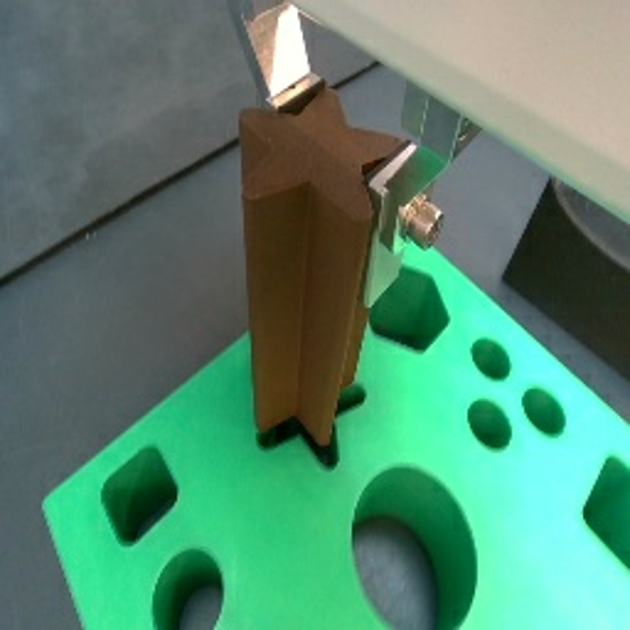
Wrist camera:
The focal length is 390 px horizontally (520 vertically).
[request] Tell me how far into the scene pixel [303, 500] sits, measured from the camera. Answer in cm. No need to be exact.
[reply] 17 cm
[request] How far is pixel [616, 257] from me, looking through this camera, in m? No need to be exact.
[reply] 0.25 m
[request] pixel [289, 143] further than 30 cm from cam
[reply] nope
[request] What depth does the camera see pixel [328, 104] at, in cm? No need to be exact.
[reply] 14 cm
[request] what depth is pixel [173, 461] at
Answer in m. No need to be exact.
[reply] 0.17 m
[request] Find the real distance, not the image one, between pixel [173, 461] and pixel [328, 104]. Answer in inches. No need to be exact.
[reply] 5 in
